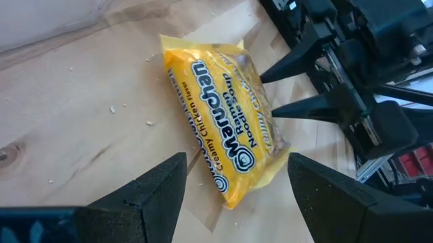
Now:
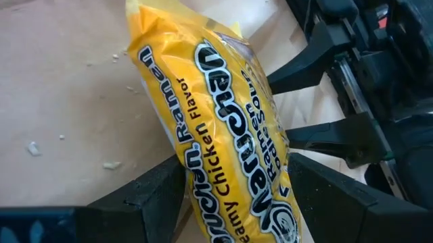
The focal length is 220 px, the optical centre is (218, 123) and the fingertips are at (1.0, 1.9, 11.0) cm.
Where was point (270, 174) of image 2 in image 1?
[238, 130]
